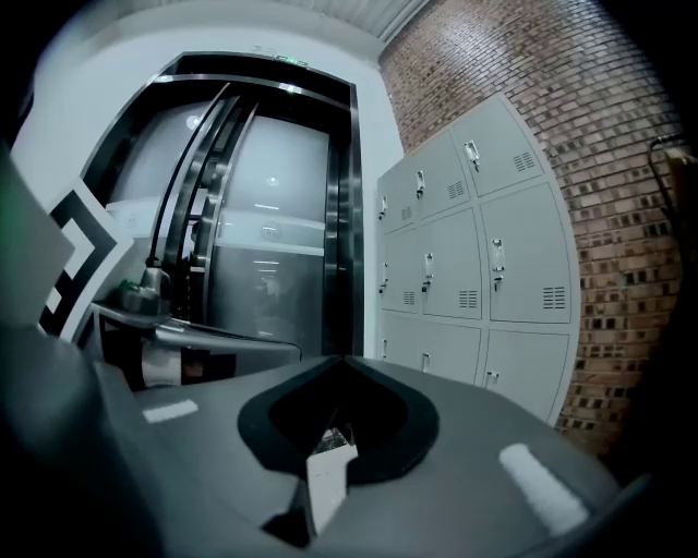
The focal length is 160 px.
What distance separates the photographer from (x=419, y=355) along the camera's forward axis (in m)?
0.685

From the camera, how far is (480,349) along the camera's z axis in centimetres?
45.6

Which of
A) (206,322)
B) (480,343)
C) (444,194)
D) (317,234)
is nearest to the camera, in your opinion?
(480,343)

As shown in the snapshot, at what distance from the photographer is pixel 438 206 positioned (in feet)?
2.124

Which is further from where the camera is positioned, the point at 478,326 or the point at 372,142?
the point at 372,142

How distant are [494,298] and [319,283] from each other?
3.008 feet

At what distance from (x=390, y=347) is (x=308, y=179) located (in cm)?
125.2

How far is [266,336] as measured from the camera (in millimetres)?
874

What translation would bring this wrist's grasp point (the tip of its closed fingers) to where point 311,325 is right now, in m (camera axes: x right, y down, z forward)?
(-0.227, 0.256, 0.901)

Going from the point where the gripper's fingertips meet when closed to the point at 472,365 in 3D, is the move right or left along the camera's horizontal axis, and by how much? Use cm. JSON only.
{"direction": "right", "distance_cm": 45.4}

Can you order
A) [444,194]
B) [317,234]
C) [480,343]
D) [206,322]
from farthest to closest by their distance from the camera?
[317,234]
[206,322]
[444,194]
[480,343]

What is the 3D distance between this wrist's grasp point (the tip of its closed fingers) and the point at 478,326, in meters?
0.606

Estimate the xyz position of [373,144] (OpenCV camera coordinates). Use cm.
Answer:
(21.1, -111.2, 115.7)

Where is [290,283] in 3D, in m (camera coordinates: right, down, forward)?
(-0.352, 0.044, 0.973)

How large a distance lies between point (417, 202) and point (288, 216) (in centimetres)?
78.0

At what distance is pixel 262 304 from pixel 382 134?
5.699ft

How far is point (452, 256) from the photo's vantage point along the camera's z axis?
1.943 feet

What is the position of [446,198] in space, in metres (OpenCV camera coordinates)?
(0.425, -0.337, 0.613)

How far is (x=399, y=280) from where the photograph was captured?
0.843 meters

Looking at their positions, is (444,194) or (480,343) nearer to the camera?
(480,343)

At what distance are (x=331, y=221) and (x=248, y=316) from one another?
0.822 metres

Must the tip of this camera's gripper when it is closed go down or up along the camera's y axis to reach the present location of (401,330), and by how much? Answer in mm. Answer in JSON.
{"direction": "down", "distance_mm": 225}

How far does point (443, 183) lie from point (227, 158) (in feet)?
4.306

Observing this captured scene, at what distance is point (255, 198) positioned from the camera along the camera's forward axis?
91.2 centimetres

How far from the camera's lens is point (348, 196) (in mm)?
1054

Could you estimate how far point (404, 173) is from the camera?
837mm

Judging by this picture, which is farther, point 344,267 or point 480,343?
point 344,267
